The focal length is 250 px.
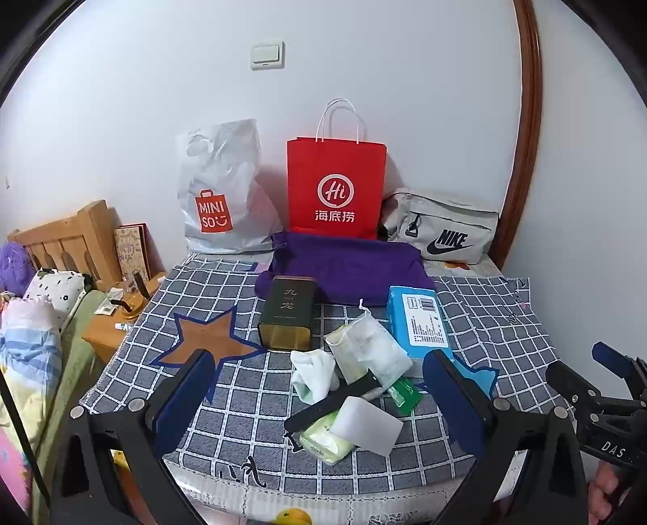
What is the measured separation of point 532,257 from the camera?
571 mm

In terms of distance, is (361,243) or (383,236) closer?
(361,243)

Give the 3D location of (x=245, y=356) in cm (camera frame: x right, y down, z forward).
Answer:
(-11.8, 12.0, 37.0)

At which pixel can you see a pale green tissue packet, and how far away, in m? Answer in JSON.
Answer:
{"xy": [324, 440], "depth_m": 0.248}

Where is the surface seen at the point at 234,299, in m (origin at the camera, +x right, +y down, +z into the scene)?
(-0.170, 0.038, 0.475)

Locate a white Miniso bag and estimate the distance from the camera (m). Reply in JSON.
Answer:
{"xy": [218, 190], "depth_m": 0.470}

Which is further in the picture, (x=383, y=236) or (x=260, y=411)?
(x=383, y=236)

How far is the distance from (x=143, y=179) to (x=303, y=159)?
1.863ft

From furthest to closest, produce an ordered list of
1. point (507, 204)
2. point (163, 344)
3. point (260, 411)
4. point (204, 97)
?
point (507, 204) → point (204, 97) → point (163, 344) → point (260, 411)

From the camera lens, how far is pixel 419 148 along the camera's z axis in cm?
58.7

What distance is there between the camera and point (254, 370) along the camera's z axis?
350mm

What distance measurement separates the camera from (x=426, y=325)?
35.9cm

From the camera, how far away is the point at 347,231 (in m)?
0.62

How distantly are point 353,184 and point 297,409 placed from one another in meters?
0.48

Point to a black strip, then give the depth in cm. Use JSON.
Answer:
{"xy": [332, 400], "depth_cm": 28.5}

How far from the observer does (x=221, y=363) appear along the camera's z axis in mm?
351

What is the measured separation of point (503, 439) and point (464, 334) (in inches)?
16.95

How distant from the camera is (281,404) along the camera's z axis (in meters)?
0.30

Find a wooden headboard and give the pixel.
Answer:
(61,238)

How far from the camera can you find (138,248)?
28.50 inches

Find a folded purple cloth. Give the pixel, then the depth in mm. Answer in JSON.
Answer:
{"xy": [348, 267], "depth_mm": 572}

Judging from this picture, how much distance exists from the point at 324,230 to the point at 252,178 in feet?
0.74

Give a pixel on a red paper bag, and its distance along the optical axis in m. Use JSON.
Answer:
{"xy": [336, 186], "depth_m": 0.550}
